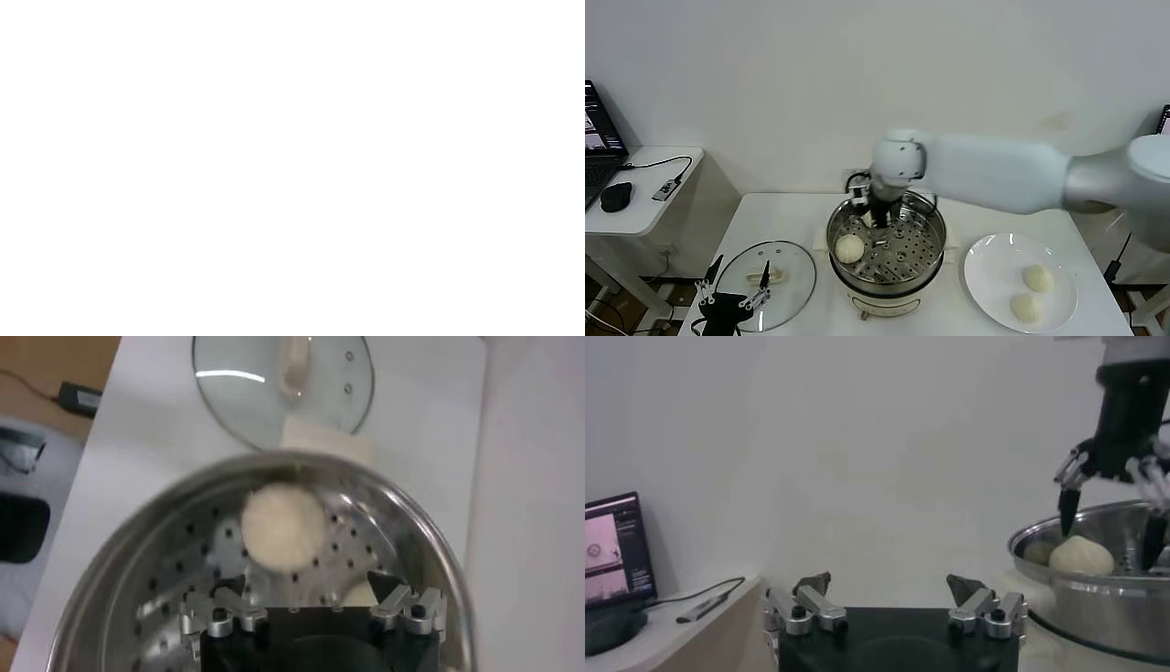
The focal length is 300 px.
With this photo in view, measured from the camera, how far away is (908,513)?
2.253 ft

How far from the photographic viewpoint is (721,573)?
2.366ft

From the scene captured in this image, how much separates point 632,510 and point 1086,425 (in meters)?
1.037

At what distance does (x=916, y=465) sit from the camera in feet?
2.222

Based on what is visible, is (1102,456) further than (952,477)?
No

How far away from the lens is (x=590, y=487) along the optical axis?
0.723 metres

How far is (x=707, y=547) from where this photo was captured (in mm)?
719

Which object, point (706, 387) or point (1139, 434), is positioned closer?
point (1139, 434)

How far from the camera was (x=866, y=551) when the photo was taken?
69.9 cm

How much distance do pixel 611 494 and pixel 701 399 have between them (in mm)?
324

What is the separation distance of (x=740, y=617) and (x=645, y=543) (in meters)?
0.283

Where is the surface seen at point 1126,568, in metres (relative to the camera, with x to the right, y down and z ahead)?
(0.347, 0.090, 0.415)

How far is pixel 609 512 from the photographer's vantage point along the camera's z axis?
27.45 inches

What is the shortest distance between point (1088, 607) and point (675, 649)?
512 millimetres

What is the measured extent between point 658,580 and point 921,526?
0.647 m

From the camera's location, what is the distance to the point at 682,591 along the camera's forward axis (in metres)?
0.725

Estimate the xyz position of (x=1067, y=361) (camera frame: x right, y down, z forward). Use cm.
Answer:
(40.5, -30.4, 63.7)

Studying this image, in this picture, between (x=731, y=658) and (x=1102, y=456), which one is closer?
(x=1102, y=456)

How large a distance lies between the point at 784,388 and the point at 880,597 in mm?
524

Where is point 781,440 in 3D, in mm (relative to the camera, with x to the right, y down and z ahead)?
(-218, -146, 690)

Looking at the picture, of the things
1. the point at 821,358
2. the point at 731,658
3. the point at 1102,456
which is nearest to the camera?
the point at 1102,456

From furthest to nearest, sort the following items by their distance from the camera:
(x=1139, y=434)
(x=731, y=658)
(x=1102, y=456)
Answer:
(x=731, y=658) → (x=1102, y=456) → (x=1139, y=434)

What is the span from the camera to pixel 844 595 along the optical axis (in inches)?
27.92
